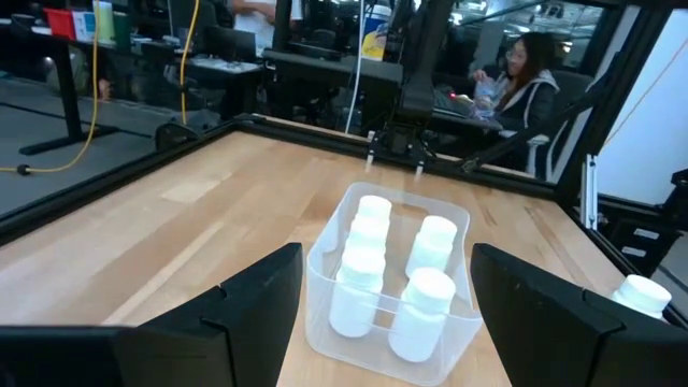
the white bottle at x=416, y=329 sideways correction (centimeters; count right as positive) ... +4
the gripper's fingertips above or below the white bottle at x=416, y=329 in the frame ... above
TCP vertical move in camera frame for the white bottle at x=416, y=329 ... down
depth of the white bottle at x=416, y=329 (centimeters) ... 25
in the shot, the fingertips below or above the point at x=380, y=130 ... below
